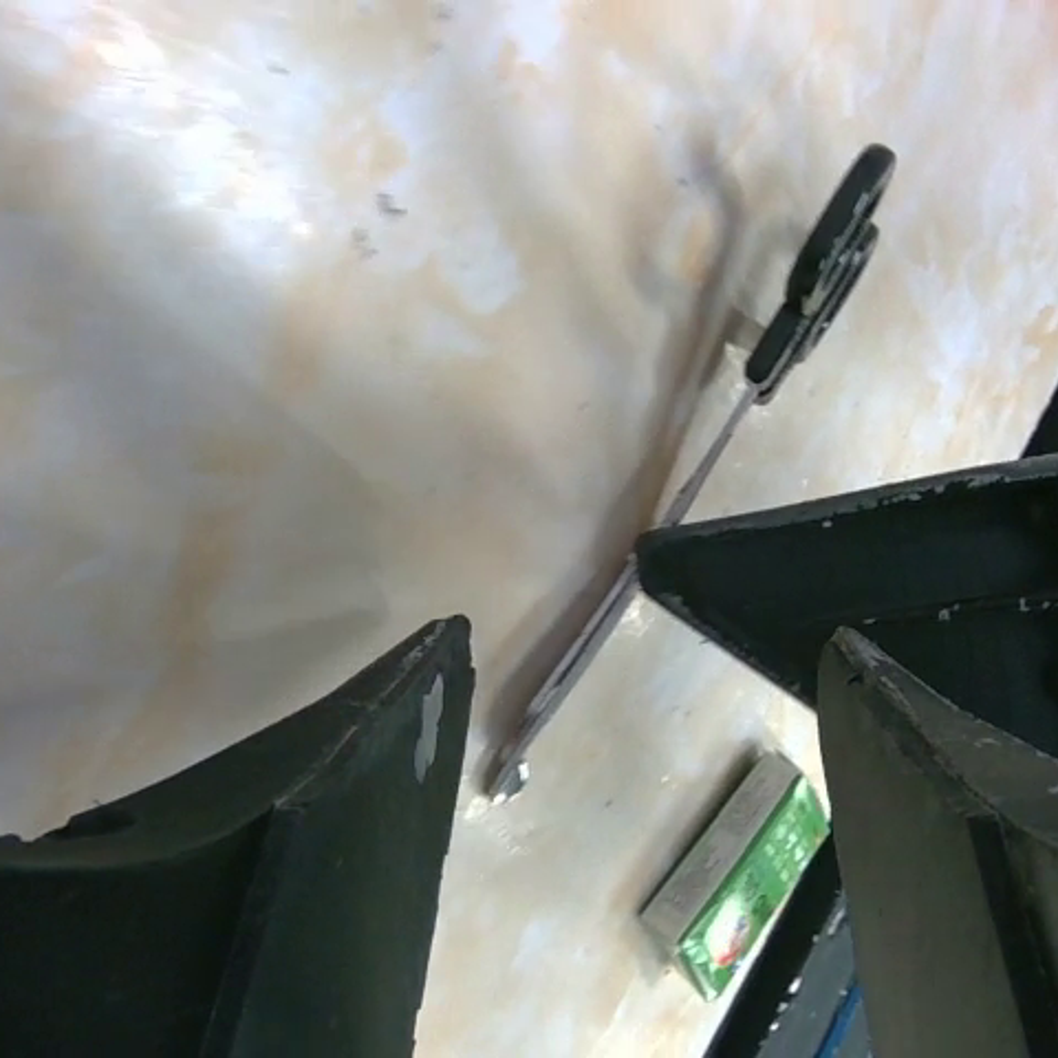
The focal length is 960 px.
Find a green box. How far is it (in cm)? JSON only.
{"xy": [708, 913], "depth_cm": 24.3}
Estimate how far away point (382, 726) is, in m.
0.10
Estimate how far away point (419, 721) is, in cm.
11.4
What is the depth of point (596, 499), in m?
0.19
